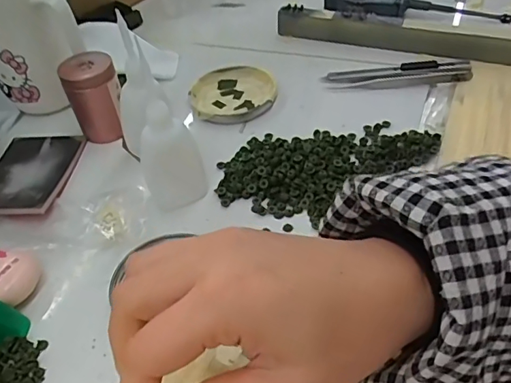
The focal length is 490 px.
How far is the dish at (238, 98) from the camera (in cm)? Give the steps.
Opposite edges: (189, 101), (277, 89)
True size ≈ 8.3 cm
Size in the image = √((277 - 189)² + (101 - 89)²) = 89 px
Depth = focal length × true size / size in the image = 490 × 8.3 / 89 = 45.7 cm
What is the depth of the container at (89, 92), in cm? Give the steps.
Opposite edges: (79, 53), (112, 141)
True size ≈ 8.2 cm
Size in the image = √((112 - 79)² + (141 - 53)²) = 94 px
Depth = focal length × true size / size in the image = 490 × 8.2 / 94 = 42.7 cm
